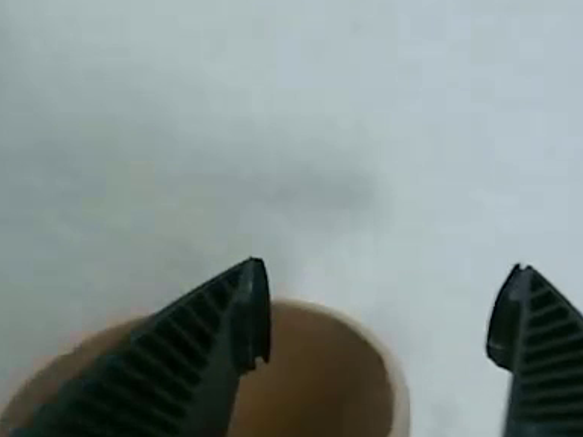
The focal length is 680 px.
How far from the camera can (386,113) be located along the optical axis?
16.2 centimetres

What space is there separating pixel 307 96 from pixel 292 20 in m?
0.018

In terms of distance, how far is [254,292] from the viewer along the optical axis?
0.126 meters

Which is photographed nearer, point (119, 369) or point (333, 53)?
point (119, 369)

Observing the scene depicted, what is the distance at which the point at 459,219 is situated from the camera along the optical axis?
16.6 cm

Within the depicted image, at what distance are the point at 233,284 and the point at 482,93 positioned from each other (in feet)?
0.262

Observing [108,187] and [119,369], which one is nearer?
[119,369]

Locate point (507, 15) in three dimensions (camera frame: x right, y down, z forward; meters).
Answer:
(0.052, -0.048, 0.162)

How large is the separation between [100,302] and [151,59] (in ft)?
0.189

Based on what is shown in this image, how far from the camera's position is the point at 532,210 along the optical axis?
0.548ft

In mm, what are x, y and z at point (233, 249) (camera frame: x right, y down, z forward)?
(-14, 7, 163)

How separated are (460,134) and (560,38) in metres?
0.033

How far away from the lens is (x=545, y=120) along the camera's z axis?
0.165 metres

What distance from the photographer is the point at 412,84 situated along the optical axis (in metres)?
0.162

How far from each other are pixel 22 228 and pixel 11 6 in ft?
0.163

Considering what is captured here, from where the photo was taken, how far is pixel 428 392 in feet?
0.559

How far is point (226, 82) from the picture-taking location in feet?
0.522

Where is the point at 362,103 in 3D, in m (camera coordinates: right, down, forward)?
(0.017, -0.027, 0.162)

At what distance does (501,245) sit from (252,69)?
0.243 ft

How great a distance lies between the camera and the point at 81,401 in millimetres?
95
